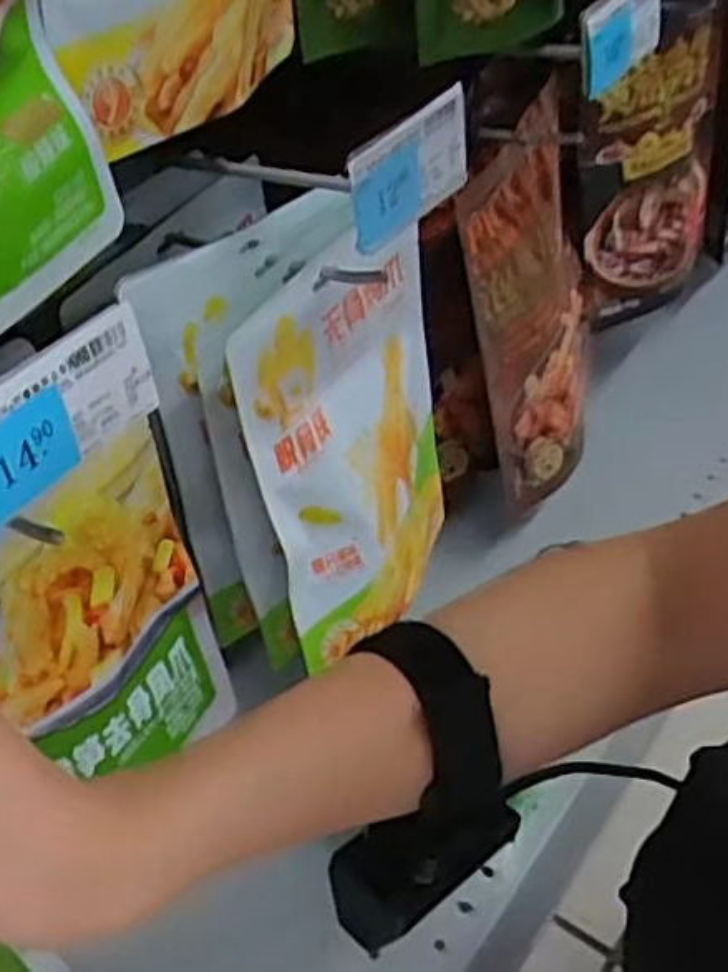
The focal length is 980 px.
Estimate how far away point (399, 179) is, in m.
0.398
